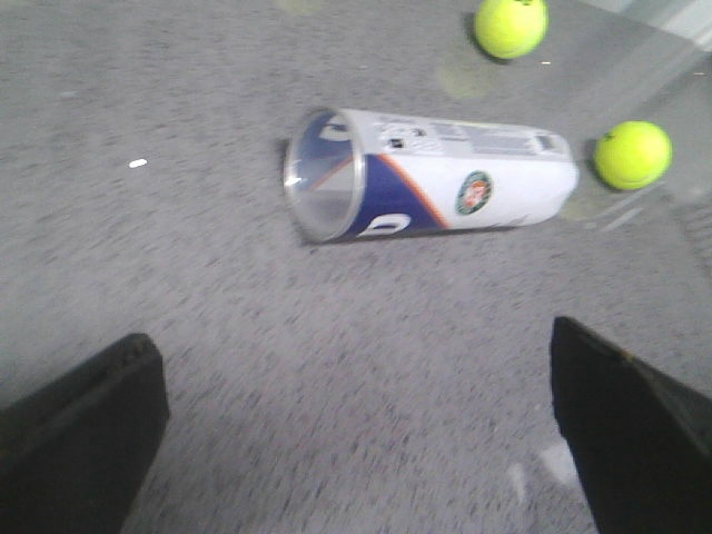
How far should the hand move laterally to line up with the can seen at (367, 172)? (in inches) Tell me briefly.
Maybe 0.3 inches right.

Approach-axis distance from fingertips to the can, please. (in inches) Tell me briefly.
Around 7.2 inches to go.

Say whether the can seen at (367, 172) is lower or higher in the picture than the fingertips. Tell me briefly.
The can seen at (367, 172) is higher in the picture.

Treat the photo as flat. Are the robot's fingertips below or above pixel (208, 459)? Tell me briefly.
In the photo, the robot's fingertips are above pixel (208, 459).

